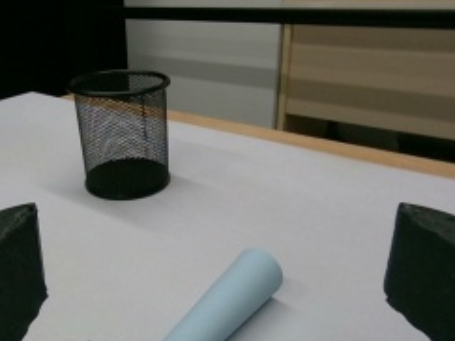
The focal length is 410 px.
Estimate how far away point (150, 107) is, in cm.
34.1
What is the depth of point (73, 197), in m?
0.38
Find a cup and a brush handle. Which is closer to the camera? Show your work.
Cup: at (120, 96), depth ≈ 32.3 cm
Brush handle: at (248, 285), depth ≈ 23.1 cm
Compare the depths: 23.1 < 32.3
Closer to the camera: brush handle
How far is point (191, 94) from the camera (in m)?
1.75
